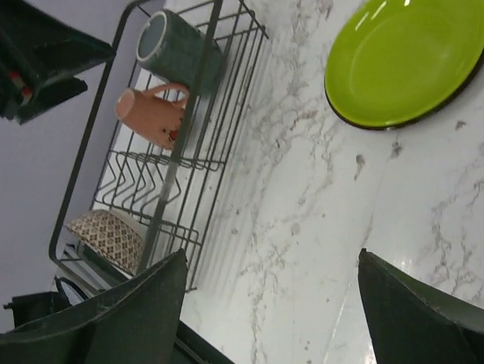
Question: To get the lime-green plate at (404, 56) more centred, should the arm rotate the camera a bit right?
Answer: Yes

Question: If a pan meant to centre the lime-green plate at (404, 56) went the wrong way, which edge of the view would the lime-green plate at (404, 56) drift toward, left or right?
Answer: Right

Question: Is the mug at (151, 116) closer to the image's right edge than to its left edge?
Answer: No

